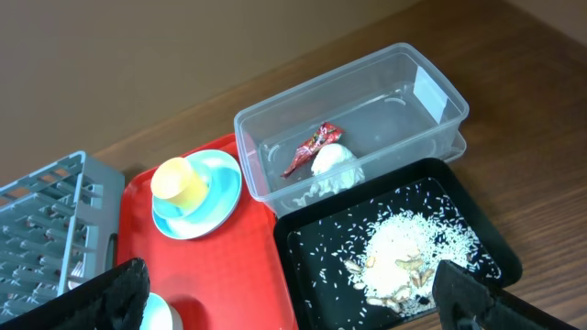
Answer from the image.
Projected onto the approach axis, the distance from the fingertips to the small yellow plastic cup at pixel (178, 186) comes to 33.8 cm.
The side-to-side move that centers the gripper on the red tray at pixel (215, 271) is 12.2 cm to the left.
To bring the tool in line with the small yellow plastic cup at pixel (178, 186), nudge it left.
The black tray at pixel (306, 227) lies roughly 37.7 cm from the fingertips.
